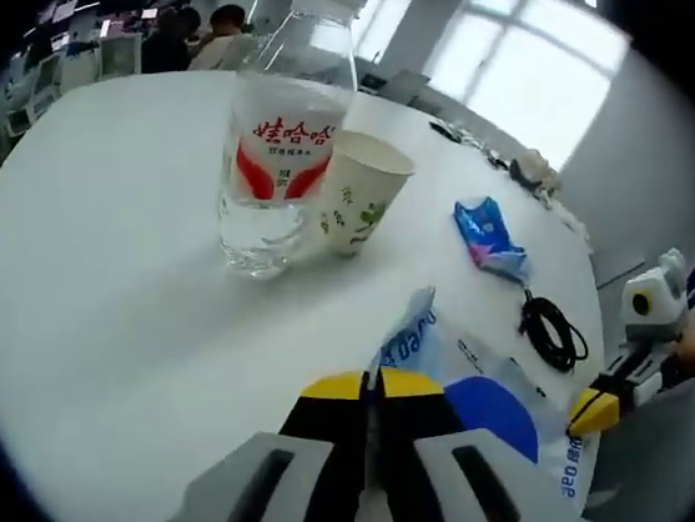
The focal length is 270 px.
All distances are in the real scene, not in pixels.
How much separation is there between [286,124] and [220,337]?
0.113 m

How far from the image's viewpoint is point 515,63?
1.543 meters

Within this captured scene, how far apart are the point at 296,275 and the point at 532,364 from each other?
23.3 cm

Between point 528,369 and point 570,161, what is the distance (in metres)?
2.398

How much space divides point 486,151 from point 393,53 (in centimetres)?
223.2

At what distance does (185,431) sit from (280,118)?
0.476 feet

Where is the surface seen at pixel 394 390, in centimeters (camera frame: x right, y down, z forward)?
(1.7, 4.7, 8.8)

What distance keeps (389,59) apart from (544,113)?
1.841m

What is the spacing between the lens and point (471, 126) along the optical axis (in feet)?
6.831

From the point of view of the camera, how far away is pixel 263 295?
16.0 centimetres

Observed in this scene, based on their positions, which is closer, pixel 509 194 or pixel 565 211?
pixel 509 194

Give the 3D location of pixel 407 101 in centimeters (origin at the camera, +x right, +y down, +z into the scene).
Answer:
(44.7, -122.9, 173.8)

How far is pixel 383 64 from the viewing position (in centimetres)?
248.9

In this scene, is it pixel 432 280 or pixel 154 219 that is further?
pixel 432 280

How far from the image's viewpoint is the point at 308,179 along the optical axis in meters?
0.123

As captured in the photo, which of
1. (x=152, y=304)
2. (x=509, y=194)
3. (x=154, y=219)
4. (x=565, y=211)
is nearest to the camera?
(x=152, y=304)

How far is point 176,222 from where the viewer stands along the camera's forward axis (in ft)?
0.557

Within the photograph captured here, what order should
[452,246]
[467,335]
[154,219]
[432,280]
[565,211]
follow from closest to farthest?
[154,219] → [467,335] → [432,280] → [452,246] → [565,211]

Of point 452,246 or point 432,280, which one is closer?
point 432,280

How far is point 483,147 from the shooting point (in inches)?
45.38

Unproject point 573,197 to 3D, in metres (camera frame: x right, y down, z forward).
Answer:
(1.946, -0.547, 1.617)

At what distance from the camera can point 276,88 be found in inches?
3.31

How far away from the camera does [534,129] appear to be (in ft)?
5.541
